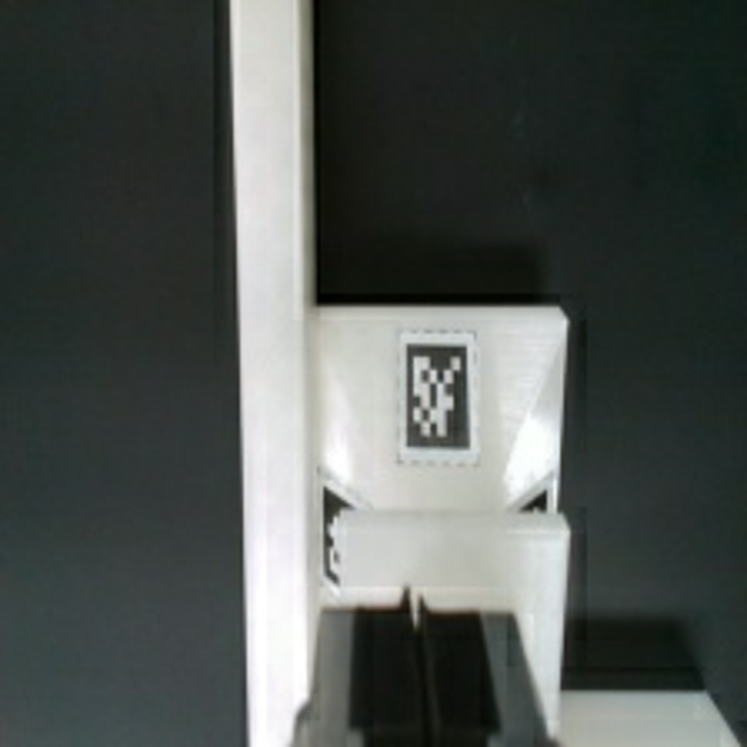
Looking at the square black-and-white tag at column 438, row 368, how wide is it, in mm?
Something like 24 millimeters.

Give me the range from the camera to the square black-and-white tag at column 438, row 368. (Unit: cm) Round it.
Somewhere near 18 centimeters.

